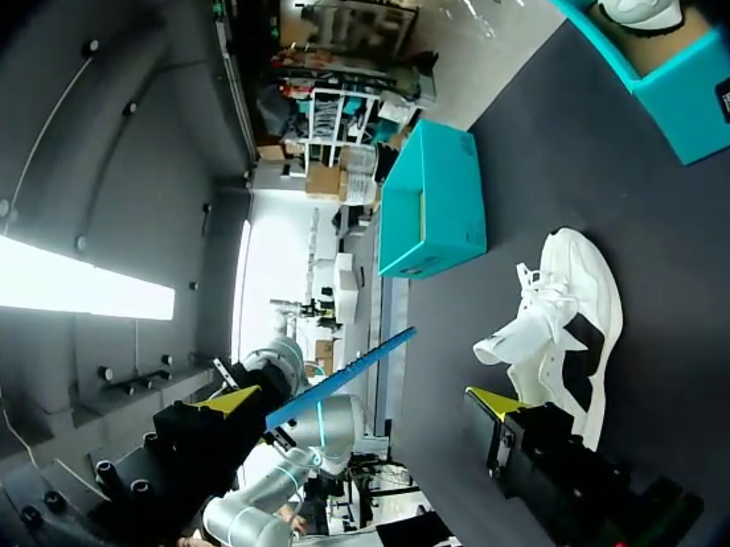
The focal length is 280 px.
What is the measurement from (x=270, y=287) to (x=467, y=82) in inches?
166.66

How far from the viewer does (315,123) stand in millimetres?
3389

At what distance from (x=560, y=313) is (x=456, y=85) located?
281.1 centimetres

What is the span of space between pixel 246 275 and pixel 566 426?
16.818 feet

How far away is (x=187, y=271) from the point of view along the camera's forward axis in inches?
157.76

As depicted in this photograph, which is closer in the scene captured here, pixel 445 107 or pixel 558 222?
pixel 558 222

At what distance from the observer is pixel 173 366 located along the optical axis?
11.348 ft

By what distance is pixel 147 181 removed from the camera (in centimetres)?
255.9

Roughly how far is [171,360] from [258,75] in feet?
13.197

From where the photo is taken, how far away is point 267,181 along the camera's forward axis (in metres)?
4.940

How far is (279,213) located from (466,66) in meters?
3.950

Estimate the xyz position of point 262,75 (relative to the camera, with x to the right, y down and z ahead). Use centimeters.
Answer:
(-115.9, -228.8, 243.8)

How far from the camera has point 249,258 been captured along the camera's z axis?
4.744m

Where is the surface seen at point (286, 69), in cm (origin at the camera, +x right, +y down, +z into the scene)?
(-87.9, -233.2, 243.6)

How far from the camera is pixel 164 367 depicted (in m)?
3.179

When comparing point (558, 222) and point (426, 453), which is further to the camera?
point (426, 453)

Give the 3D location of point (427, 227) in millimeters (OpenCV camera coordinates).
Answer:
(114, -84, 496)

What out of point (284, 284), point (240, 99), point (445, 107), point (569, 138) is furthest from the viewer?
point (284, 284)

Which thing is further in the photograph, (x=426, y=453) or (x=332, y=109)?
(x=332, y=109)

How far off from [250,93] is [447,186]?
4.364m

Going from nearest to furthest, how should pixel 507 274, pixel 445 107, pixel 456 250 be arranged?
1. pixel 507 274
2. pixel 456 250
3. pixel 445 107

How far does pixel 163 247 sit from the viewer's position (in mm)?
3198

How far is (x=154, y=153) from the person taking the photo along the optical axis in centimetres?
254.6
